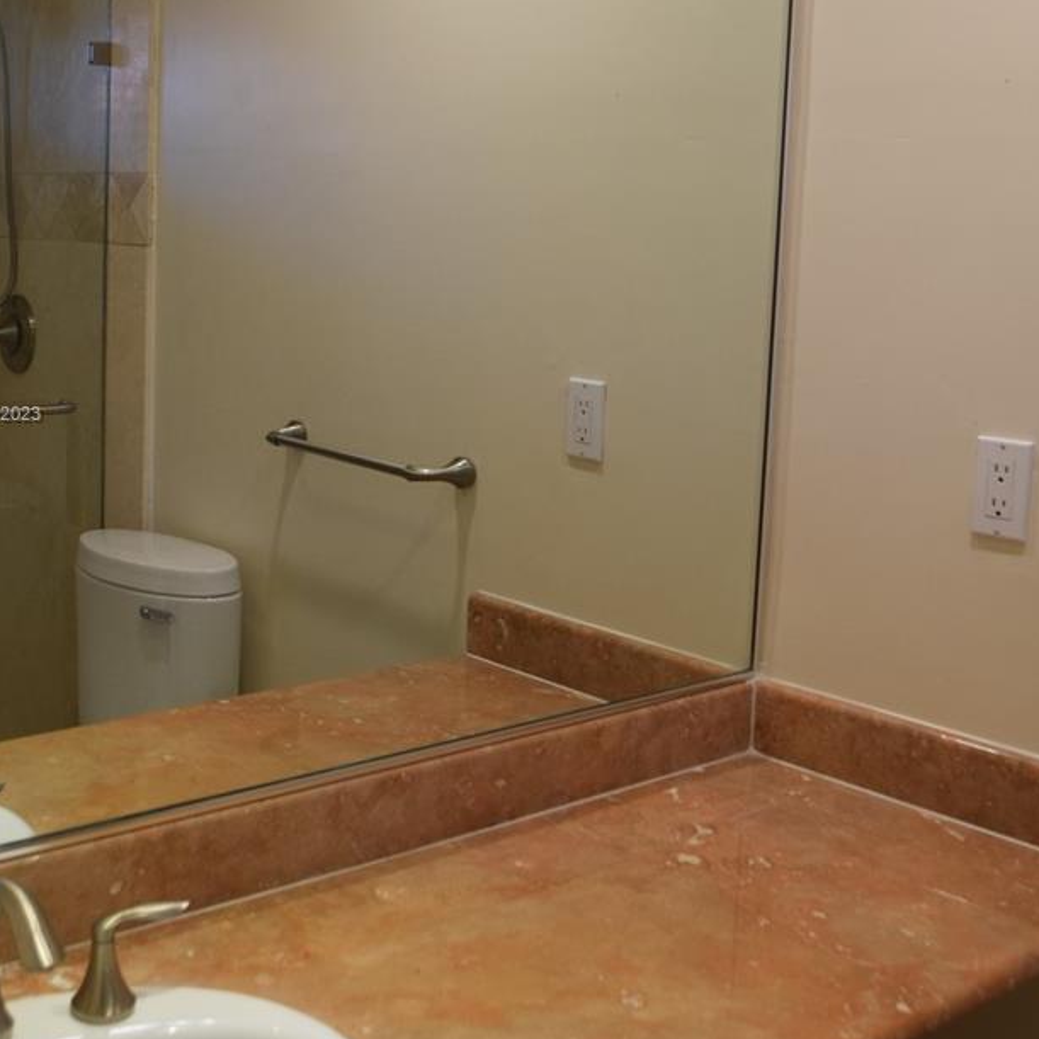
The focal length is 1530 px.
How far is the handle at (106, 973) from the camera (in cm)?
128.0
